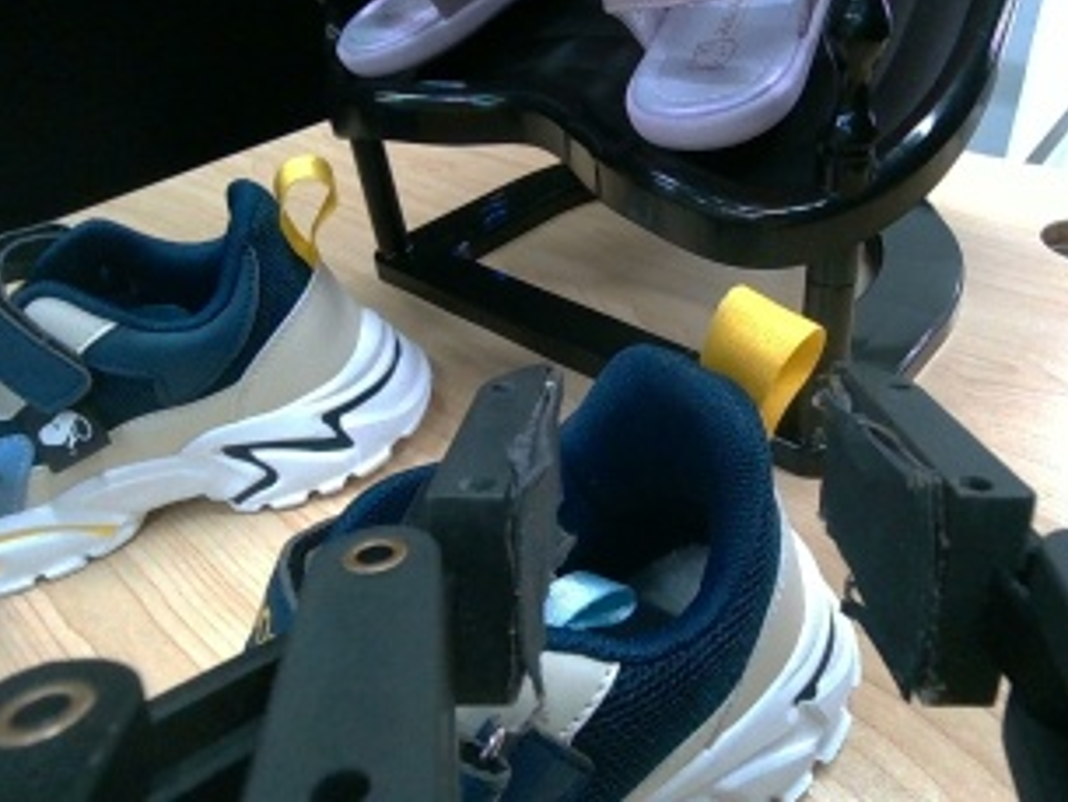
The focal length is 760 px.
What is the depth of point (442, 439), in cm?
30.1
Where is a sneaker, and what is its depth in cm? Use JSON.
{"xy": [162, 372], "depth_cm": 23.6}
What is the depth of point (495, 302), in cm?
35.8
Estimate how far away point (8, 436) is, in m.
0.238
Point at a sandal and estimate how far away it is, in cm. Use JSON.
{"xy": [726, 19], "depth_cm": 23.4}
